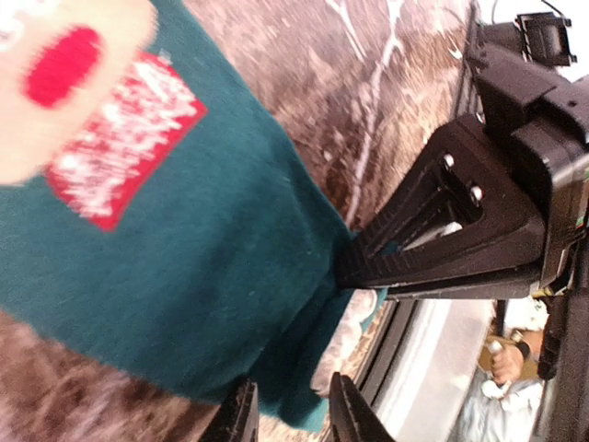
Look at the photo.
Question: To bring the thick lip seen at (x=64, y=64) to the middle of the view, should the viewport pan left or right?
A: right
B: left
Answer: B

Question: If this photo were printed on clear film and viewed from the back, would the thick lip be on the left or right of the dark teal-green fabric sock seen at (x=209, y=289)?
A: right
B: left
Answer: A

